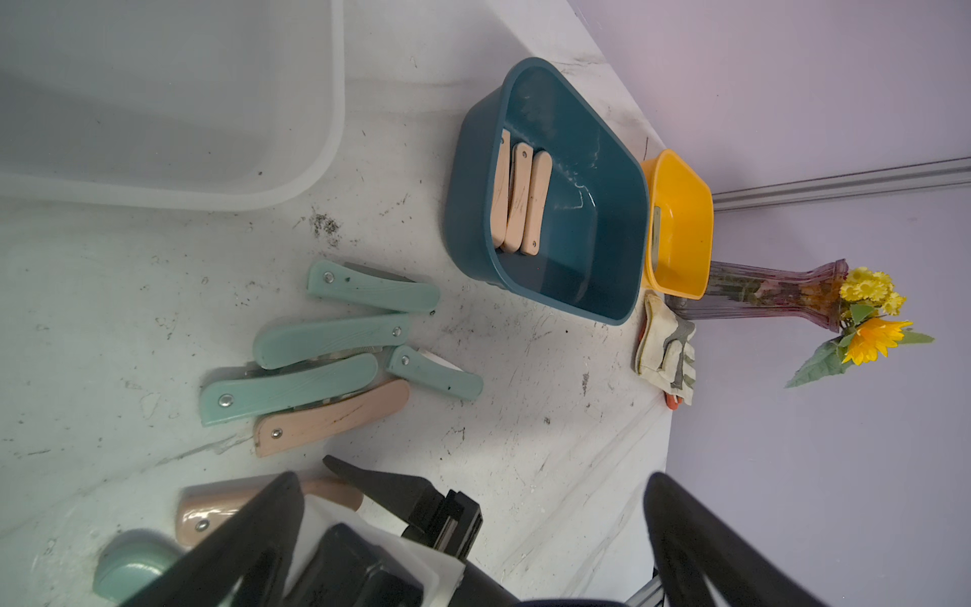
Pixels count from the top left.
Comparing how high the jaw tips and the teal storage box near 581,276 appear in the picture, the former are lower.
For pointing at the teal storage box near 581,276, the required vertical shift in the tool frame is down.
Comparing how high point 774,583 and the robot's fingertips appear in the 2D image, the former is lower.
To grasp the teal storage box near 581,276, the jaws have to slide right.
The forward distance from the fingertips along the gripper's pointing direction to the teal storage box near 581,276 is 32 cm.
